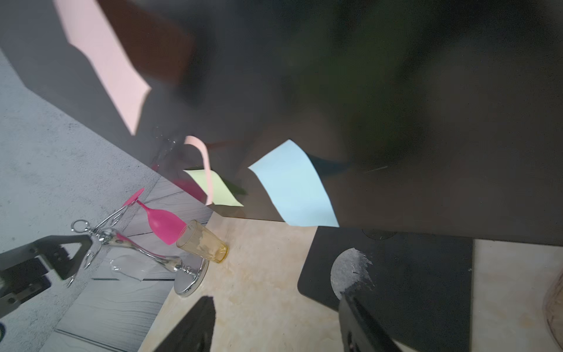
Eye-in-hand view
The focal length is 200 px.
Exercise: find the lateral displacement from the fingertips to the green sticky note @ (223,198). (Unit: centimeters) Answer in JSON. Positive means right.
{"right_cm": -8.7}
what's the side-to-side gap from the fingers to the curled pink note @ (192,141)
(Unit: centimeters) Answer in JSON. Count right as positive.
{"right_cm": -8.4}
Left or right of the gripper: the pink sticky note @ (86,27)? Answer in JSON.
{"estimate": "left"}
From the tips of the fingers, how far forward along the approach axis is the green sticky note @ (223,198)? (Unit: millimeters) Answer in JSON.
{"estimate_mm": 200}
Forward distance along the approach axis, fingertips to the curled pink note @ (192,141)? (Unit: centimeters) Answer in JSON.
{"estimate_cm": 12.3}
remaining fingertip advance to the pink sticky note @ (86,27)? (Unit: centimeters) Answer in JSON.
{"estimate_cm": 8.4}
